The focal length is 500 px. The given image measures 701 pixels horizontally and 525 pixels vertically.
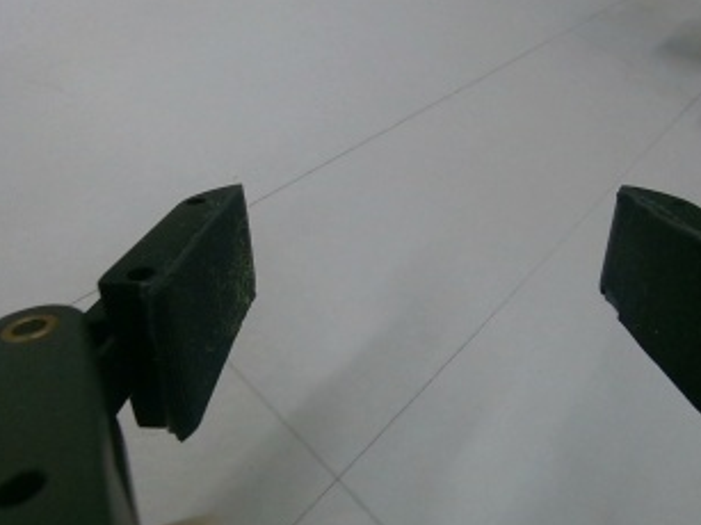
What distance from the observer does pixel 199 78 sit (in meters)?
0.231

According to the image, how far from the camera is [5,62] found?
0.728ft

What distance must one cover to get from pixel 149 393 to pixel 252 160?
13.5 cm

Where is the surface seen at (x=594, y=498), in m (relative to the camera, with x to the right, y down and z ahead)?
(0.069, 0.067, 0.133)

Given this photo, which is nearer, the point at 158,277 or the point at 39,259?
the point at 158,277

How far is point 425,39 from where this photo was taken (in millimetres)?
281

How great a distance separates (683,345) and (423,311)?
9.1 cm

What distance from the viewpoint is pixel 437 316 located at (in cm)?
16.5

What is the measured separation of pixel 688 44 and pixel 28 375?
0.429 meters

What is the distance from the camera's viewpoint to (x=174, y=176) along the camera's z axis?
190 mm

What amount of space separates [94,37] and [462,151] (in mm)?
179

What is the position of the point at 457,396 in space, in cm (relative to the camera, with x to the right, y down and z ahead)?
(3.3, 4.1, 14.8)

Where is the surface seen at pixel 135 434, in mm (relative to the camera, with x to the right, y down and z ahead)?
(-54, 44, 132)

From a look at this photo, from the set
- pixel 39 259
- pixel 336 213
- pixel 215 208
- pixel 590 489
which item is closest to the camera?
pixel 215 208

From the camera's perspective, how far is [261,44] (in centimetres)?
25.4

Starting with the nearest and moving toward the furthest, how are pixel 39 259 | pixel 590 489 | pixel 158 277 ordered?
pixel 158 277, pixel 590 489, pixel 39 259

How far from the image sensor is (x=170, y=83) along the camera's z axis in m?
0.226

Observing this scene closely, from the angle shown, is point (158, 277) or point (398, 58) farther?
point (398, 58)

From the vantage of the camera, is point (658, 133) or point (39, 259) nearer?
point (39, 259)

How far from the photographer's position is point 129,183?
0.609 ft

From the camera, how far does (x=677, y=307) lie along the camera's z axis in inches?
3.28

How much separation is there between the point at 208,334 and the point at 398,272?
0.310 feet

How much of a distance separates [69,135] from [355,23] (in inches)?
6.38
